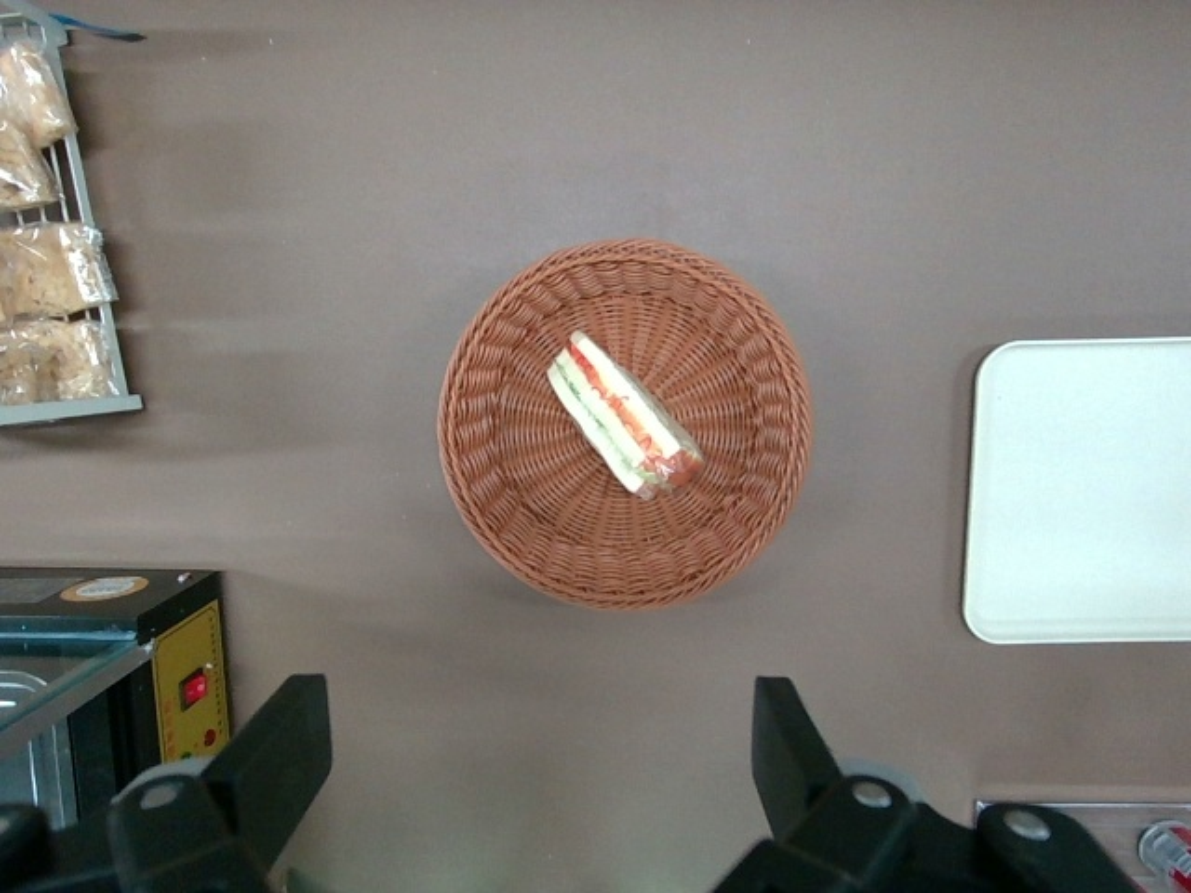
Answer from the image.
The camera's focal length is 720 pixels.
What would you say the width of the basket seen at (700, 339) is (centimeters)? 29.2
Measure how far the basket seen at (700, 339) and the tray seen at (1082, 432) are from each other. Report lengths in centimeters. 33.8
